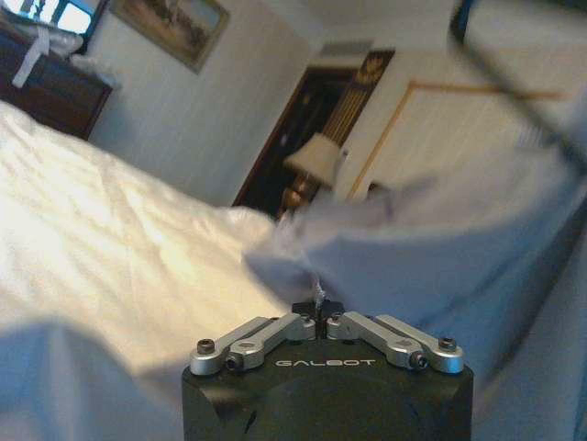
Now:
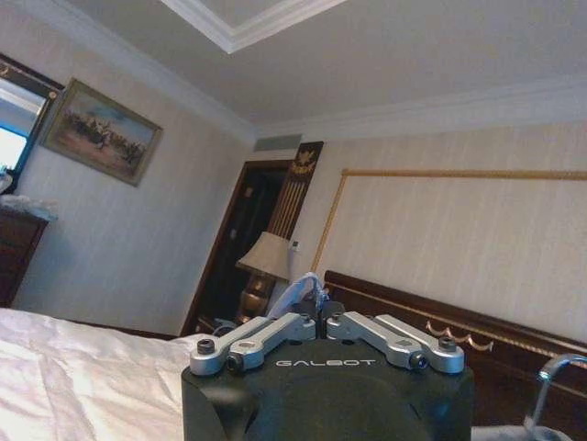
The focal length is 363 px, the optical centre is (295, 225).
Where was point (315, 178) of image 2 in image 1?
[379, 88]
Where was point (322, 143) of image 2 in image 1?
[393, 53]
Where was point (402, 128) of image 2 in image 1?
[488, 38]
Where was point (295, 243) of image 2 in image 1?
[346, 152]
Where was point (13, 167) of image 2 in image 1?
[83, 32]
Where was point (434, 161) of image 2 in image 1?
[516, 77]
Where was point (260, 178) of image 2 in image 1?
[319, 87]
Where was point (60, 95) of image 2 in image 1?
out of view
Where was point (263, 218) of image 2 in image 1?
[317, 124]
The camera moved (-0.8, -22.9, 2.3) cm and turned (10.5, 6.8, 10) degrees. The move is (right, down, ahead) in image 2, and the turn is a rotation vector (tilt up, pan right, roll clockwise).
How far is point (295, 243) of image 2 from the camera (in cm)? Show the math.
Match in image 1: (346, 152)
Lens distortion: small
Corrected for the turn = (346, 152) rotated by (-10.5, -6.8, -10) degrees = (295, 216)
Shift in y = 216 - 243 = -27 px
Pixels from centre = 216 - 225 = -9 px
Depth = (focal length * move down - pixels from centre * move ahead) / shift = (363 * (-22.9) - (-9) * 2.3) / (-27) = (-8312.7 - (-20.7)) / (-27) = -8292 / (-27) = 307.1 cm
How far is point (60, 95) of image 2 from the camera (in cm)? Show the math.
Match in image 1: out of view, so can't triangulate
Estimated depth: about 289.2 cm
